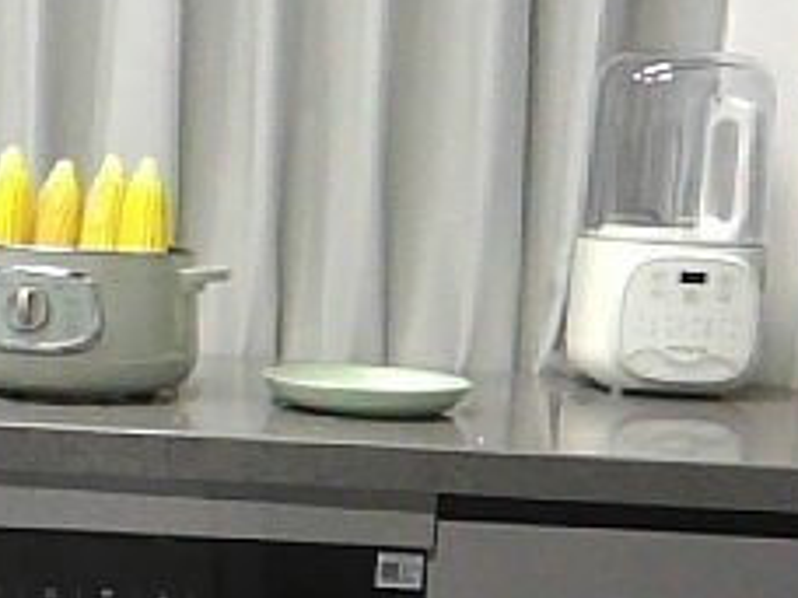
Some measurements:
[INFO] the white blender longest visible dimension: 0.36 meters
[INFO] farther item, the pale green pot vs the white blender: The white blender
[INFO] depth of the green plate: 1.57 meters
[INFO] the white blender–the pale green pot distance: 0.74 meters
